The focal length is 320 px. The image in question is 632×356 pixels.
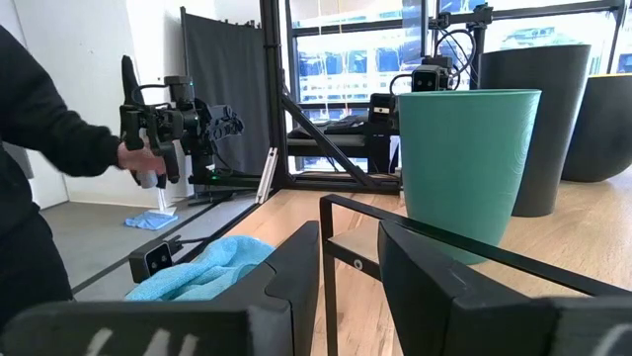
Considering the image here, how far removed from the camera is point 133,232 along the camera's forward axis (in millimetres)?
2669

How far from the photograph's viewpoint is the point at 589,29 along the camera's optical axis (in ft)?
11.238

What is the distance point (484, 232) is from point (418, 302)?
5.15 inches

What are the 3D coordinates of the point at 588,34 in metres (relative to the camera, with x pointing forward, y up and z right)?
(3.435, 1.561, 2.868)

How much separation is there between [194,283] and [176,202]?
10.640 feet

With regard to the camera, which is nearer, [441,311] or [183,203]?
[441,311]

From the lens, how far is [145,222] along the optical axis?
287.5cm

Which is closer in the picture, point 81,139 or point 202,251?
point 202,251

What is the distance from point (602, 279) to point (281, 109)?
692 millimetres

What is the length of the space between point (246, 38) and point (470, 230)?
3.800 meters

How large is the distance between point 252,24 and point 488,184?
3821mm

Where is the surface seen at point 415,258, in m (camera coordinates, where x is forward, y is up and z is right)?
(0.076, -0.019, 0.022)

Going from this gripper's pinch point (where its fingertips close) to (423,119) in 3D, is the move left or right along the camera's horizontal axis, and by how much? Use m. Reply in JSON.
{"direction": "right", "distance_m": 0.044}

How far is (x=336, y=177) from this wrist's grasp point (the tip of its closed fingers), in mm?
747

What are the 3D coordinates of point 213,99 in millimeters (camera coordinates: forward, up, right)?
(3206, 794, -1088)

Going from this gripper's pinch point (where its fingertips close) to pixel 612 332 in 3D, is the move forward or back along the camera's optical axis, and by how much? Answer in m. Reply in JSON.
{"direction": "back", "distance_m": 0.074}

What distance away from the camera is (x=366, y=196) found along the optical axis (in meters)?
0.755

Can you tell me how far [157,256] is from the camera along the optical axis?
43.1 centimetres

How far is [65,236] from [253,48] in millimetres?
2537

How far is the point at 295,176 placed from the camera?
88.1cm

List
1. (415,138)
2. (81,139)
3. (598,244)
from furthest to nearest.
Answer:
1. (81,139)
2. (598,244)
3. (415,138)

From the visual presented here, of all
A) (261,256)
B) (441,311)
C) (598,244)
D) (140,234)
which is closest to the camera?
(441,311)

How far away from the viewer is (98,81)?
285.0 centimetres

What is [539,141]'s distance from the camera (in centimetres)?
24.1

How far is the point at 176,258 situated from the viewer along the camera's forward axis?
0.514 m

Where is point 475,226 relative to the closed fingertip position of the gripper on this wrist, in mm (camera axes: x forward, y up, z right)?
(72, -9, 76)

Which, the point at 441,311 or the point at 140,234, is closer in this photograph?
the point at 441,311
